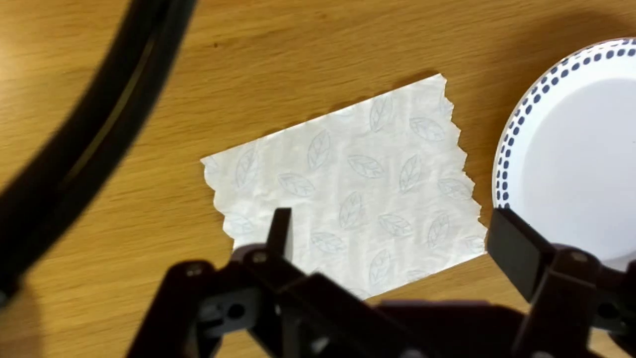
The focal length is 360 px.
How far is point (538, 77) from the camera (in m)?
0.360
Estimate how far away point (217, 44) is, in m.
0.326
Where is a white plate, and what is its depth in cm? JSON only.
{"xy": [586, 164], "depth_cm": 37.7}
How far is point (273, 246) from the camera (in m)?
0.125
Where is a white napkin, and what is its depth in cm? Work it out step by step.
Pixel: (353, 183)
Endpoints: (233, 246), (465, 164)
Span in pixels = sqrt((465 - 233)^2 + (246 - 164)^2) = 246 px
Physical span ≈ 24.4 cm
Depth = focal length * physical span / span in pixels = 360 * 24.4 / 246 = 35.7 cm
